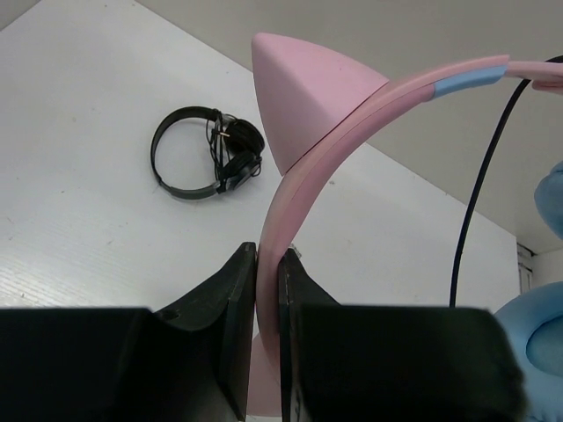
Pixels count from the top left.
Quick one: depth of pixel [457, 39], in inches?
20.3 inches
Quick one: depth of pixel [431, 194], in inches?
30.5 inches
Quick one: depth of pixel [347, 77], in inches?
4.5 inches
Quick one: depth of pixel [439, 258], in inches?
27.9 inches
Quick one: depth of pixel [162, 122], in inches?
20.8 inches
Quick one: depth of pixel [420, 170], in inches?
30.3 inches
